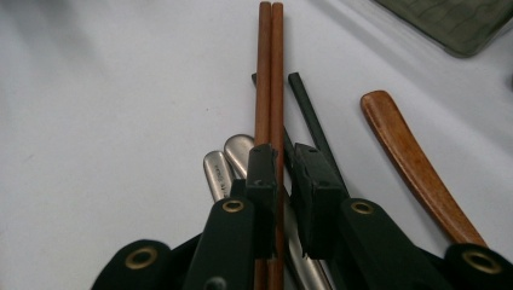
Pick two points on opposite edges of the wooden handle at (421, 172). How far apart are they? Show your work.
Real size ≈ 1.3 cm
Endpoints: (407, 182), (431, 166)
Apparent size = √((431 - 407)² + (182 - 166)²) = 29 px
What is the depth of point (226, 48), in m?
0.170
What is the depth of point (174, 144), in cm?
14.5
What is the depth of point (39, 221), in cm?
13.5
